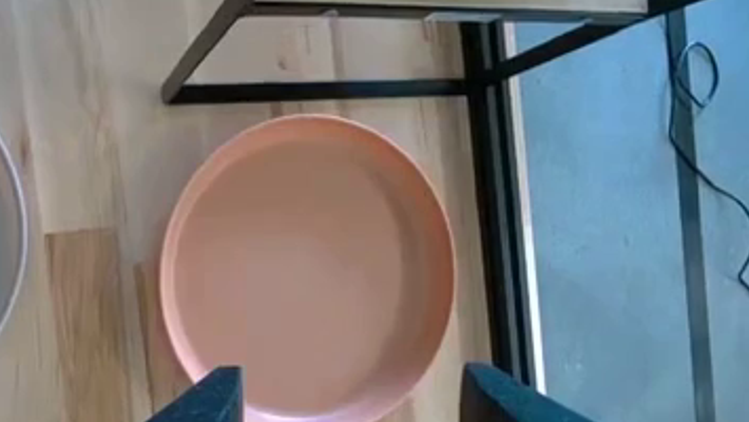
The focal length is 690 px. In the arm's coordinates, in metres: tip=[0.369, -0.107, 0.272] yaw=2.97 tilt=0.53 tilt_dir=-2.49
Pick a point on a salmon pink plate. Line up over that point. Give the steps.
Salmon pink plate: pixel (306, 266)
Spot straight below the gripper: (121, 320)
Offset right in the image ≈ 0.109 m
Offset up in the image ≈ 0.031 m
Image right, in the arm's axes = (cos(yaw), sin(yaw)) = (cos(2.97), sin(2.97)) = (-0.985, 0.171)
Image up, in the arm's axes = (-sin(yaw), cos(yaw)) = (-0.171, -0.985)
Move = offset right × image right + offset up × image up = 0.109 × (-0.985, 0.171) + 0.031 × (-0.171, -0.985) = (-0.113, -0.012) m
New position = tip + move = (0.369, -0.107) + (-0.113, -0.012) = (0.256, -0.119) m
Length of the move = √((-0.113)² + (-0.012)²) = 0.114 m
Lined up before moving (within 0.02 m)? 0.114 ≥ 0.02, so no
